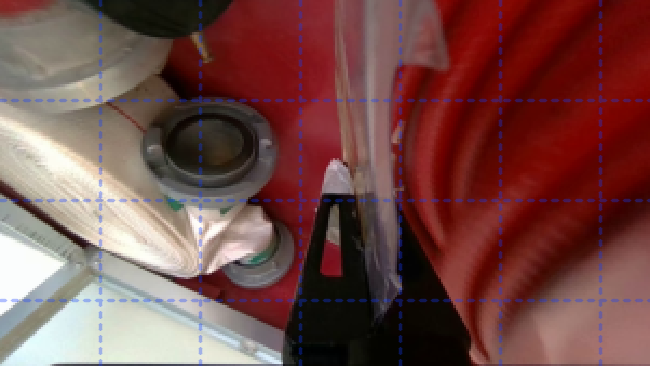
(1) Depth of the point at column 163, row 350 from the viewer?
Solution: 38.0cm, roughly.
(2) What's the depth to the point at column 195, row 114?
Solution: Around 28.3cm.
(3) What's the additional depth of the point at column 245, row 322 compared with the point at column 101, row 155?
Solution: The point at column 245, row 322 is farther by 13.5cm.
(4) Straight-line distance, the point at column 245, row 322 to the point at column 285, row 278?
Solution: That's roughly 10.7cm.
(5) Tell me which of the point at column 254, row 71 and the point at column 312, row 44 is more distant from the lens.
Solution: The point at column 254, row 71 is further away.
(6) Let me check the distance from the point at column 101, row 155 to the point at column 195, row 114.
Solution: About 7.6cm.
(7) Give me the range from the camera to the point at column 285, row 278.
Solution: About 48.3cm from the camera.
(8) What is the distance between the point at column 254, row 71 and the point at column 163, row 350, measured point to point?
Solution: Close to 32.5cm.
